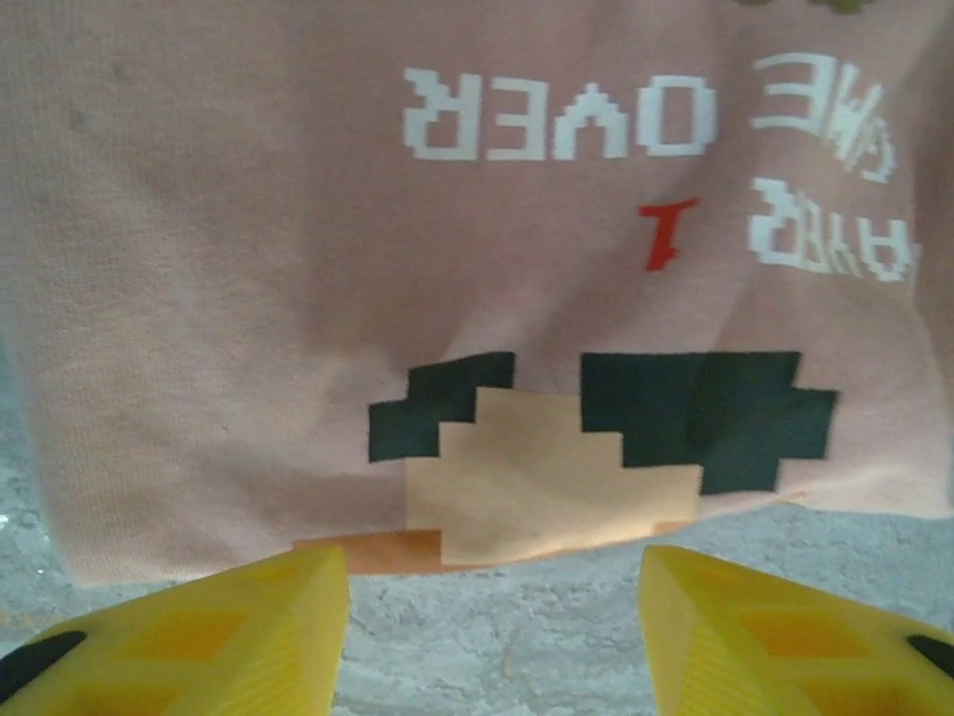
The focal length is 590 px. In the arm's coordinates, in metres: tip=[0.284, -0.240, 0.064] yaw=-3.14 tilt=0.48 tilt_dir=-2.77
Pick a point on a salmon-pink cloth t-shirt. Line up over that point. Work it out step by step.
Salmon-pink cloth t-shirt: at (419, 284)
Going straight down, the gripper lands at: (438, 508)
Error right in the picture: about -0.002 m
Error up in the picture: about 0.044 m
Picture right, in the arm's axes = (cos(yaw), sin(yaw)) = (cos(-3.14), sin(-3.14)) = (-1.000, -0.002)
Picture up, in the arm's axes = (-sin(yaw), cos(yaw)) = (0.002, -1.000)
Move = error right * picture right + error up * picture up = -0.002 * (-1.000, -0.002) + 0.044 * (0.002, -1.000) = (0.002, -0.044) m
Goal = tip + move = (0.284, -0.240) + (0.002, -0.044) = (0.286, -0.284) m
Length of the move = sqrt(0.002^2 + (-0.044)^2) = 0.044 m
Already lined up (within 0.02 m)? 0.044 >= 0.02, so no
